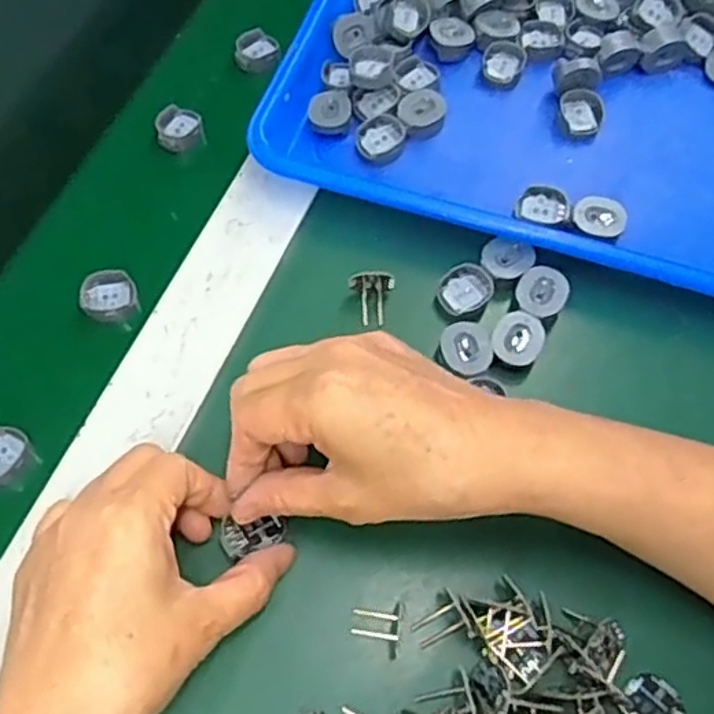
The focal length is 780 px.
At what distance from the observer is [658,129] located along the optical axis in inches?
18.04

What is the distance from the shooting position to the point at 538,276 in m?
0.41

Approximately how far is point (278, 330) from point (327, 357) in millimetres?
99

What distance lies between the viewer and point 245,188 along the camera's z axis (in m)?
0.44

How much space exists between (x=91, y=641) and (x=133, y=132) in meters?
0.32

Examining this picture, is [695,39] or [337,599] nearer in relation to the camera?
[337,599]

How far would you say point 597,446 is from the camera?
30.9cm

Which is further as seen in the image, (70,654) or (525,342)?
(525,342)

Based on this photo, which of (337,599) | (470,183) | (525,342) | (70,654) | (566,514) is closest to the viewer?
(70,654)

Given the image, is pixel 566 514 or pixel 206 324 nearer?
pixel 566 514

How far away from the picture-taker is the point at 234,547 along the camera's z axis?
34.8 cm

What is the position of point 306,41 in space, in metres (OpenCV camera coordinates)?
(-0.030, -0.190, 0.459)

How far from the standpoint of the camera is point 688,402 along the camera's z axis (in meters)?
0.40

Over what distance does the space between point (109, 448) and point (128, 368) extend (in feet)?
0.14

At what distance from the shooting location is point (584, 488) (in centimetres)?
30.2

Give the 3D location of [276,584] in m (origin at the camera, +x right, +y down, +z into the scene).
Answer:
(-0.036, 0.100, 0.349)

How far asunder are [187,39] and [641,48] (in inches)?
11.48

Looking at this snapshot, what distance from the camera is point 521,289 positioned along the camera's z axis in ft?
1.33

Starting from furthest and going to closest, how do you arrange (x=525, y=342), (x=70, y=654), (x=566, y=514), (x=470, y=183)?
(x=470, y=183)
(x=525, y=342)
(x=566, y=514)
(x=70, y=654)

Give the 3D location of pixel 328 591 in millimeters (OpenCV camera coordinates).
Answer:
(-13, 104, 353)

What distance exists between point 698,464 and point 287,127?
0.28 meters

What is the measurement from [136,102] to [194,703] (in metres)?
0.35

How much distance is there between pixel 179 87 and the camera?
1.632 ft
